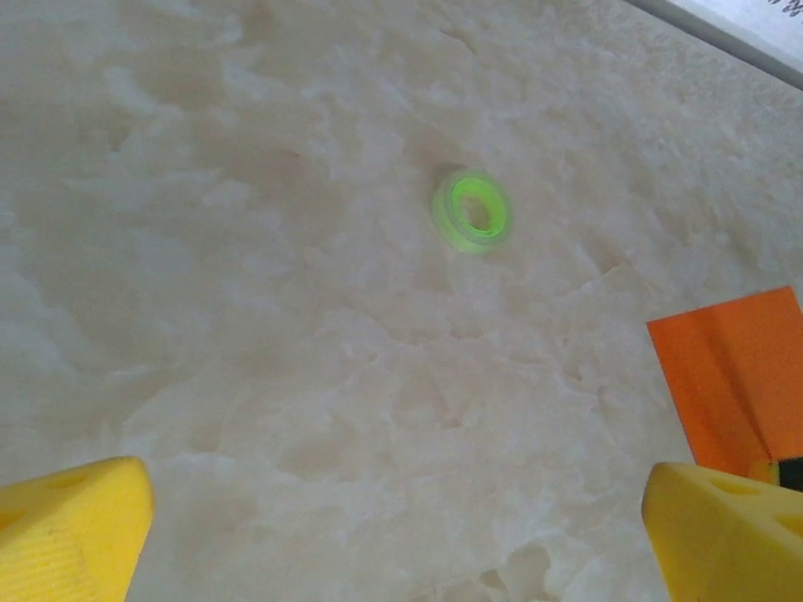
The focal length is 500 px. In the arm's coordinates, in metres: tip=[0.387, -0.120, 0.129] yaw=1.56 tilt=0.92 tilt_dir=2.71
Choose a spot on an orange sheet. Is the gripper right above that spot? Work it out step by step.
Orange sheet: at (732, 356)
Spot straight below the gripper: (258, 486)
Error right in the image ≈ 0.320 m
Error up in the image ≈ 0.086 m
Image right, in the arm's axes = (cos(yaw), sin(yaw)) = (cos(1.56), sin(1.56)) = (0.011, 1.000)
Image up, in the arm's axes = (-sin(yaw), cos(yaw)) = (-1.000, 0.011)
Move = error right * image right + error up * image up = 0.320 * (0.011, 1.000) + 0.086 * (-1.000, 0.011) = (-0.082, 0.321) m
Goal = tip + move = (0.387, -0.120) + (-0.082, 0.321) = (0.305, 0.201) m
Distance to move = sqrt((-0.082)^2 + 0.321^2) = 0.331 m
Lined up (within 0.02 m)? 0.331 >= 0.02, so no
